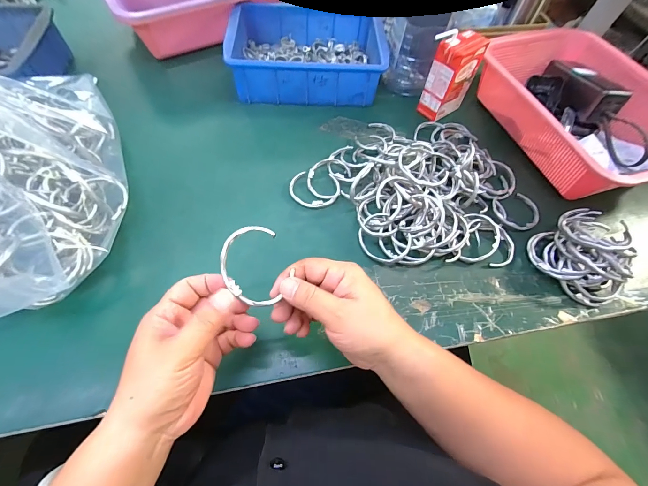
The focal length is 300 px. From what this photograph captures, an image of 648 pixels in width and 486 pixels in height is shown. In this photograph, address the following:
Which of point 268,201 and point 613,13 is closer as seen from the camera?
point 268,201

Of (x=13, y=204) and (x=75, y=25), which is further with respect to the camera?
(x=75, y=25)

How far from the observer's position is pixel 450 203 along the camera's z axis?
37.7 cm

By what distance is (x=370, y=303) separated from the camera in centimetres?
22.6

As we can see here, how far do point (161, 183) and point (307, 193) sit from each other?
188 millimetres

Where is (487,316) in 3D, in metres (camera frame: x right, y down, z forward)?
(0.184, 0.082, 0.339)

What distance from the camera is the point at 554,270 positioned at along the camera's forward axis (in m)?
0.353

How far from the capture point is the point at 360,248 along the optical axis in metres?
0.369

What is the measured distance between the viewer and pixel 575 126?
0.458 m

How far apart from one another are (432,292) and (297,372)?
0.572ft

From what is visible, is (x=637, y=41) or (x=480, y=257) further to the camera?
(x=637, y=41)

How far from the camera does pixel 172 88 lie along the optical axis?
492 millimetres

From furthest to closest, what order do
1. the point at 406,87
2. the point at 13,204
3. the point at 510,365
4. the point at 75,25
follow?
1. the point at 510,365
2. the point at 75,25
3. the point at 406,87
4. the point at 13,204

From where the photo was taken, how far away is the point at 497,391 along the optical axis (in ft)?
0.830

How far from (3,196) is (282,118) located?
0.346 meters

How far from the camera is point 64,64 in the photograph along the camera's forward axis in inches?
19.36

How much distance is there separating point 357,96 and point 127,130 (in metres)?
0.343

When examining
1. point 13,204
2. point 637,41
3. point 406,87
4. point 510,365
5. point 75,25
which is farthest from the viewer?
point 637,41

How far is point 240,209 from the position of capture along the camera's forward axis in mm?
389

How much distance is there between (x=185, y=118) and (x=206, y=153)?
86mm

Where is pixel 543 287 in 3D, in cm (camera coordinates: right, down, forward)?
(26.2, 5.3, 36.0)

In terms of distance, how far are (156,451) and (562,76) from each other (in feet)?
2.204

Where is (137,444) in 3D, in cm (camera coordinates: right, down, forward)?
(-11.7, 12.6, 18.9)
